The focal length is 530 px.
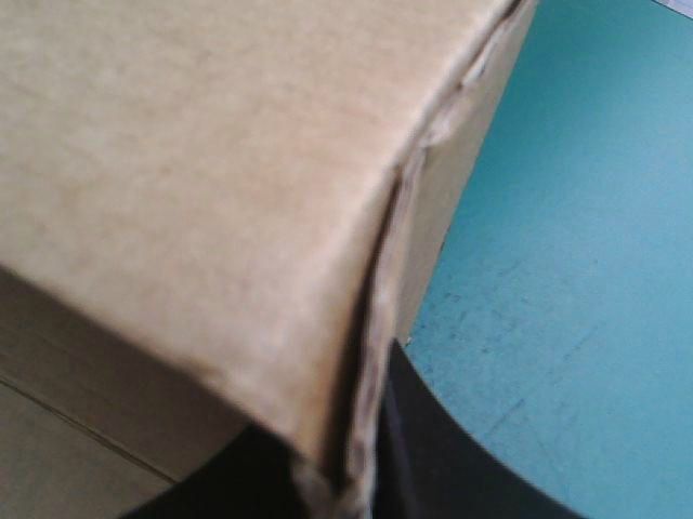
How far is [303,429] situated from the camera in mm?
80

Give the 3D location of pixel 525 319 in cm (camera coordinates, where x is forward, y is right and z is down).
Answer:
(24.9, 8.4, 3.9)

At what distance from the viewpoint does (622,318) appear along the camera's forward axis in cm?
25.2

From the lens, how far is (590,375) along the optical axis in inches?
9.29

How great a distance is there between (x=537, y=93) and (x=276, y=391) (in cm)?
30.5

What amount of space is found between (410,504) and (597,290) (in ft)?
0.749

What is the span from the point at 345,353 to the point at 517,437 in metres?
0.154

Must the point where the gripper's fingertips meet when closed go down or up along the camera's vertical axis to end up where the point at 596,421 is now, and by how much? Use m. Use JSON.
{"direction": "down", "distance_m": 0.046}

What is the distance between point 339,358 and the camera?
9.5 centimetres

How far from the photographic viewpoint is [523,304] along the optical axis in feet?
0.830

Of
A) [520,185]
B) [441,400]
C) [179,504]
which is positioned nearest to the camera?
[179,504]

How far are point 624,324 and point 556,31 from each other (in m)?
0.219

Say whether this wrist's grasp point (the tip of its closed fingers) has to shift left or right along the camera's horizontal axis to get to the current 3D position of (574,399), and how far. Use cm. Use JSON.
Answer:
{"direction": "right", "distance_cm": 9.6}

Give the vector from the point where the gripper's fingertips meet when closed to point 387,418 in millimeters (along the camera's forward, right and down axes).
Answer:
(-38, 5, -3)

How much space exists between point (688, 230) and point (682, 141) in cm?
6.7

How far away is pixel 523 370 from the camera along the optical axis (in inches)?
9.26

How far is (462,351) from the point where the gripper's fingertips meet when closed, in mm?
128

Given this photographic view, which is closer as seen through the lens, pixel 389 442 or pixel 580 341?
pixel 389 442

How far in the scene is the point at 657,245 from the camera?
0.906 feet

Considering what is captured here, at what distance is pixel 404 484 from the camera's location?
67 mm

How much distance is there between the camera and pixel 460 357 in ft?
0.776

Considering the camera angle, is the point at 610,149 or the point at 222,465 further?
the point at 610,149

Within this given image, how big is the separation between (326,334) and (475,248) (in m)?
0.190

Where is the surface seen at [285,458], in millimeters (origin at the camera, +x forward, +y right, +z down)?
(72, -8, 30)

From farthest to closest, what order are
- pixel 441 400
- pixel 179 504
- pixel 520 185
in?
pixel 520 185
pixel 441 400
pixel 179 504

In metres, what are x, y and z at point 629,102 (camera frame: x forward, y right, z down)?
(0.336, 0.177, -0.082)

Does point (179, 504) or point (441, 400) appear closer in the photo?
point (179, 504)
